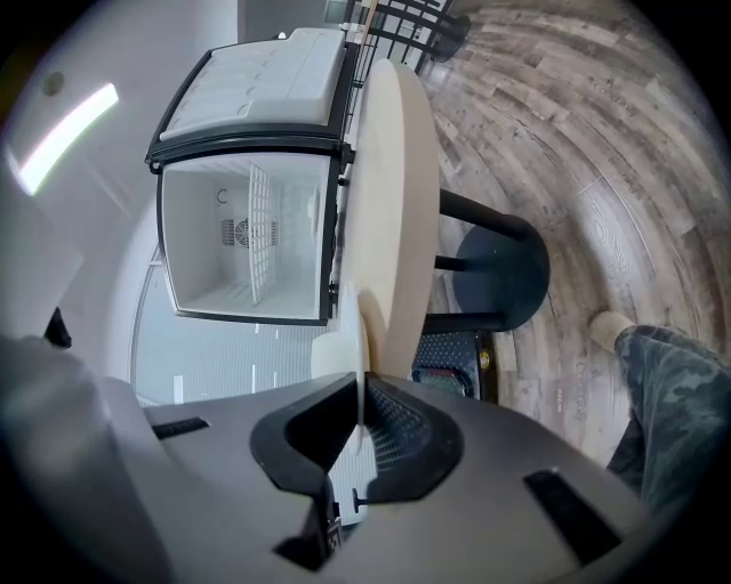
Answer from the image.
The surface at (331, 172) sits 31.3 cm from the camera.
Along the camera's viewing axis, the surface at (231, 303) is 41.3 cm out.
Measured in 3D, the distance from the surface at (225, 178) to the surface at (231, 303) is 37.9 cm.
Of the surface at (225, 178) and the surface at (219, 220), the camera is closer to the surface at (225, 178).
